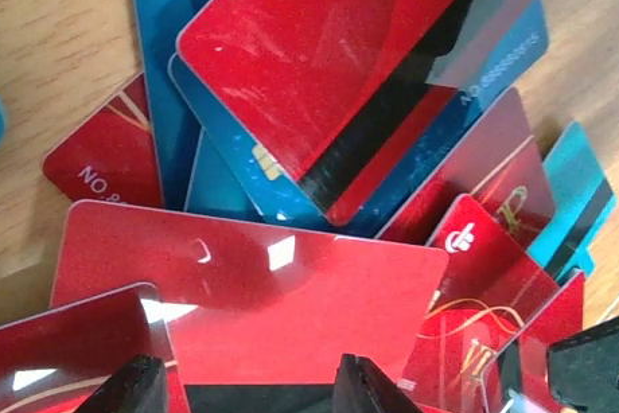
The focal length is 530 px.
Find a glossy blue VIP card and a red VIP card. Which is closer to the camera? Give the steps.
Glossy blue VIP card: pixel (584, 198), depth ≈ 16.7 cm
Red VIP card: pixel (106, 160), depth ≈ 9.3 cm
Compare the depths: 9.3 < 16.7
Closer: red VIP card
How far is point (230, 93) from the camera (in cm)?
9.2
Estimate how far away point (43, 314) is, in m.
0.092
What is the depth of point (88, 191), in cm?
9.4
